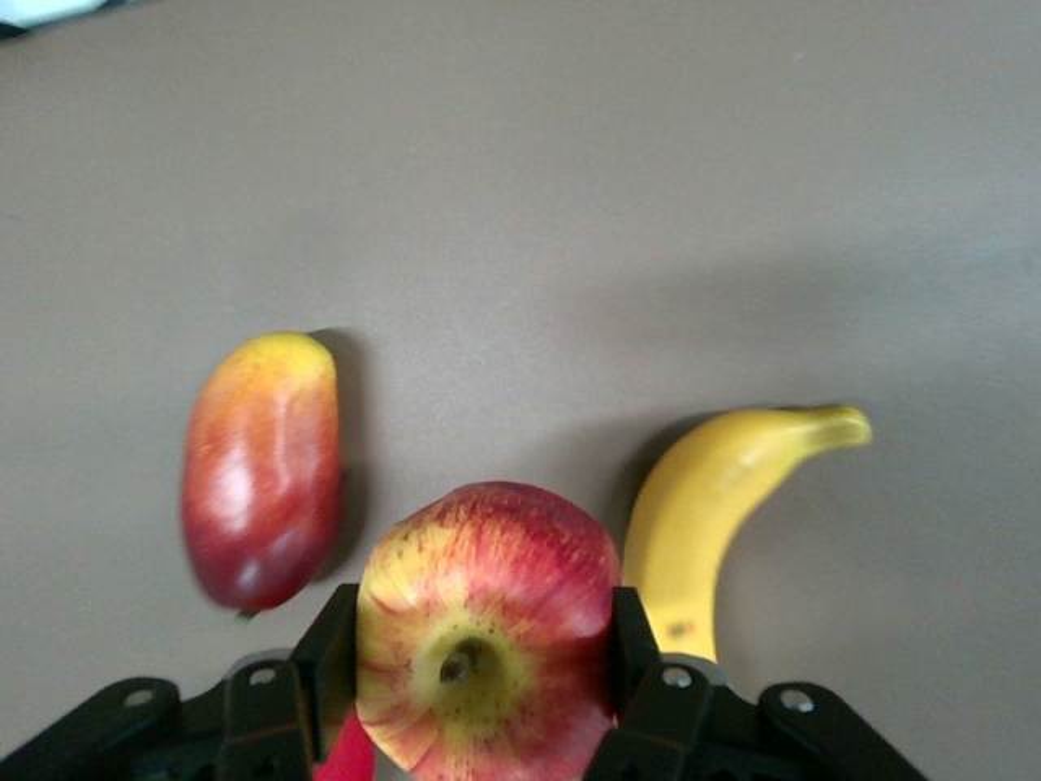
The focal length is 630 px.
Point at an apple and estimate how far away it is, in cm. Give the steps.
Position in the image: (485, 589)
Endpoints: (358, 631), (609, 631)
Span in pixels = 609 − 358 = 251 px
Physical span ≈ 5.5 cm
Depth = focal length × physical span ÷ span in pixels = 630 × 5.5 ÷ 251 = 13.8 cm
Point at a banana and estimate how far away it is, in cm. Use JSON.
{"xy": [724, 464], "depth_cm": 24.4}
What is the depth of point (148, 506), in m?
0.313
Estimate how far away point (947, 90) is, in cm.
25.4
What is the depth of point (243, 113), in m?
0.292
